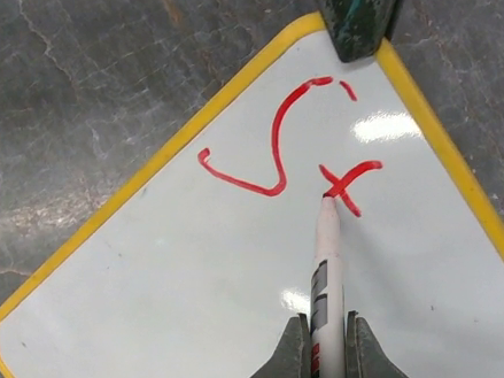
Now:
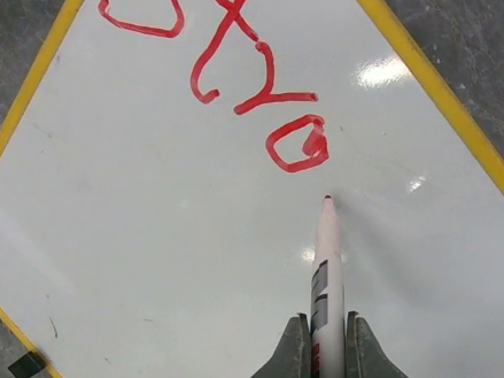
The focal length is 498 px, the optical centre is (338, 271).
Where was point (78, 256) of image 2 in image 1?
[123, 373]
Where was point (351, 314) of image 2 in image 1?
on the gripper
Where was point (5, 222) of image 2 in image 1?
[48, 329]
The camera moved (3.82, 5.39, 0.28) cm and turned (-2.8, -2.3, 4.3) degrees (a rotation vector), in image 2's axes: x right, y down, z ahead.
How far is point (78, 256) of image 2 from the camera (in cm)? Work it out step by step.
In image 1: (123, 373)
Lens distortion: small
Without the rotation = (123, 373) rotated by (2.8, 2.3, -4.3) degrees = (155, 361)
Disparity in y = 361 − 256 = 105 px
Pixels from centre = 361 − 271 = 90 px
Depth = (focal length × move down − pixels from centre × move ahead) ÷ disparity = (498 × 5.39 − 90 × 0.28) ÷ 105 = (2684.22 − 25.2) ÷ 105 = 2659.02 ÷ 105 = 25.3 cm
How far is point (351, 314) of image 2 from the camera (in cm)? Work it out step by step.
In image 1: it moves with the camera, so can't triangulate
Estimated depth ≈ 13.9 cm
